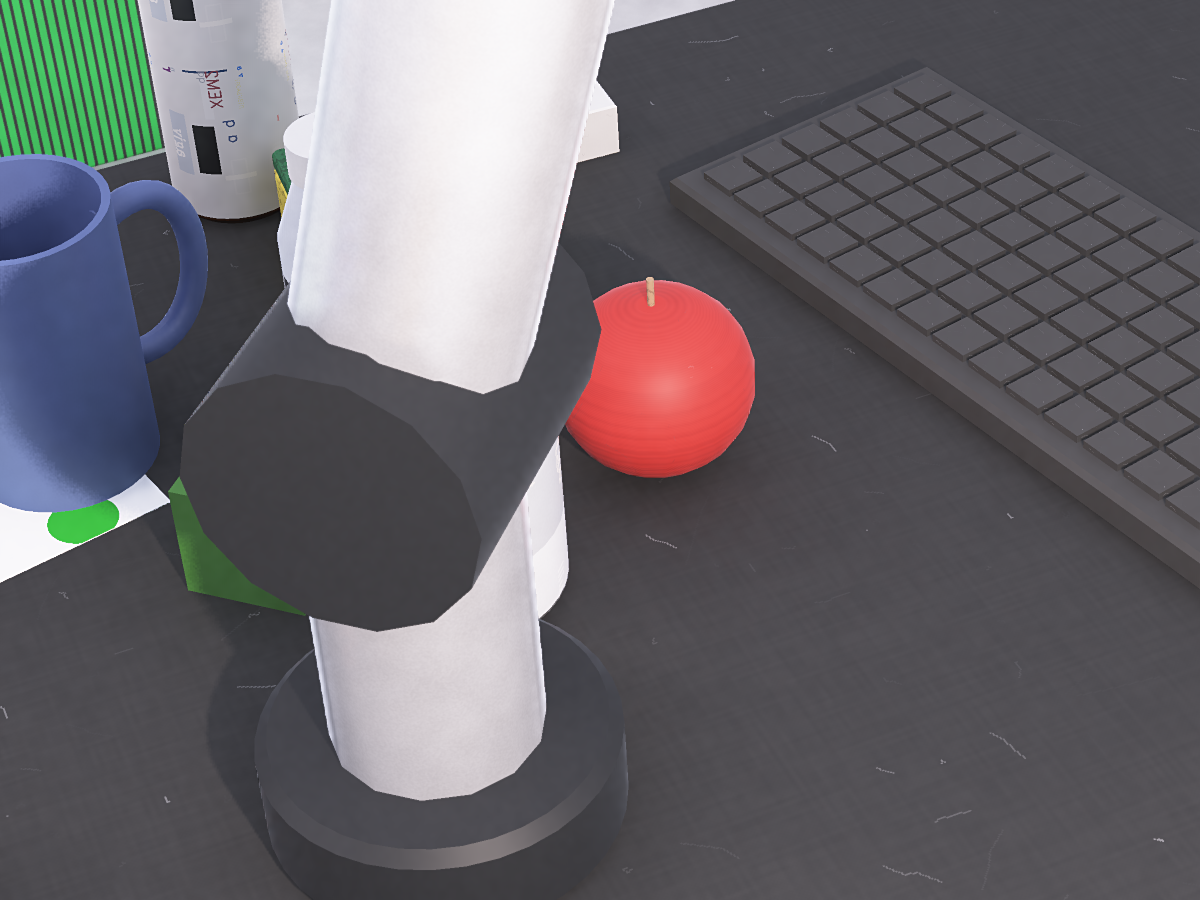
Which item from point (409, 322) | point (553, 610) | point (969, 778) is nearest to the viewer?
point (409, 322)

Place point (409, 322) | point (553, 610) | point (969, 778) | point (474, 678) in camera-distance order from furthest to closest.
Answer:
1. point (553, 610)
2. point (969, 778)
3. point (474, 678)
4. point (409, 322)

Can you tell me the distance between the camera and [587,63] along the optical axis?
59.3 centimetres

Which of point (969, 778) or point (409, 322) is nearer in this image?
point (409, 322)

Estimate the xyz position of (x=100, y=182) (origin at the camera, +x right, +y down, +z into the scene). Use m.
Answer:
(-0.165, -0.088, 0.868)

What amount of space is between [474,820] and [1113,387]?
0.960ft

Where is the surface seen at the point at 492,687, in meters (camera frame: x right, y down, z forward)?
(-0.029, 0.065, 0.720)

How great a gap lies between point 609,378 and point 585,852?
0.577 ft

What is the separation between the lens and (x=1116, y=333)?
917 mm

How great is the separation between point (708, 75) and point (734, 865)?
43.5cm

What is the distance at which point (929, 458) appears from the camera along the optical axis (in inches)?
35.30

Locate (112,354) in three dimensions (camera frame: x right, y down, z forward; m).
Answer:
(-0.162, -0.032, 0.875)

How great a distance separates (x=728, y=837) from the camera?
768 millimetres

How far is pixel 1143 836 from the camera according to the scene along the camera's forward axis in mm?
760

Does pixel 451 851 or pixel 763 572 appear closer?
pixel 451 851

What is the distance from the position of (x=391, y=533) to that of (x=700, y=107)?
0.46 meters

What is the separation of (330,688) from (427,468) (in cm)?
11.7

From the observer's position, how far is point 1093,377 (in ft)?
2.95

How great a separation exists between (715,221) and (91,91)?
165.3 cm

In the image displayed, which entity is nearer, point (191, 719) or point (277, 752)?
point (277, 752)

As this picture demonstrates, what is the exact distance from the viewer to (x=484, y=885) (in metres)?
0.73

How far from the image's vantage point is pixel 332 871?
2.415 ft

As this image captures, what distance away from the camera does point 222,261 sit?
100.9 centimetres
